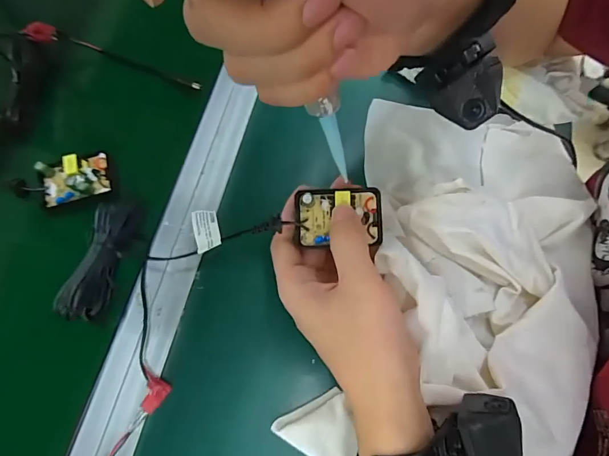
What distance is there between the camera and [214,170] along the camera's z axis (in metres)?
0.325

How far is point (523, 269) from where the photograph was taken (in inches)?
11.30

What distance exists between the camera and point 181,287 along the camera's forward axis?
29.7 cm

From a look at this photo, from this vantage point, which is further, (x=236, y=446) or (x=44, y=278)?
(x=236, y=446)

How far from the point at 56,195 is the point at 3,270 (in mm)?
342

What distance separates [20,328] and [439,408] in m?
0.568

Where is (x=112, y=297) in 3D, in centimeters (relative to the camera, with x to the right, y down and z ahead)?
(-14.3, 5.2, 28.2)

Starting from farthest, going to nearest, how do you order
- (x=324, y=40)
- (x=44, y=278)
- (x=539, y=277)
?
(x=44, y=278), (x=539, y=277), (x=324, y=40)

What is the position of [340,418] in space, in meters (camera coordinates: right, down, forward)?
(0.024, 0.130, 0.259)

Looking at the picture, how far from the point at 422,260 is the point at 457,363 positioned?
0.248 feet

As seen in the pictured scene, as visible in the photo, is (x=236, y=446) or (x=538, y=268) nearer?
(x=538, y=268)

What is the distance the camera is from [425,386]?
25.1 cm

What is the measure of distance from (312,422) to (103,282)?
7.12 inches

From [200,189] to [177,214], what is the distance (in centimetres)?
2.9

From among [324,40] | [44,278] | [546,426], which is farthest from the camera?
[44,278]

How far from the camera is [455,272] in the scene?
0.944 ft

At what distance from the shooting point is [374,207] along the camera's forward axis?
10.13 inches

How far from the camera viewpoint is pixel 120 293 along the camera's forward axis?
286 mm

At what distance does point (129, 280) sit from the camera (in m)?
0.291

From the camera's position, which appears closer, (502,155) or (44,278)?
(502,155)

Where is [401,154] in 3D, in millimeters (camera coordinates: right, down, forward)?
(87, -66, 341)

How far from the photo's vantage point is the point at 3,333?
524 millimetres

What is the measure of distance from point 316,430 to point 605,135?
2.529 ft
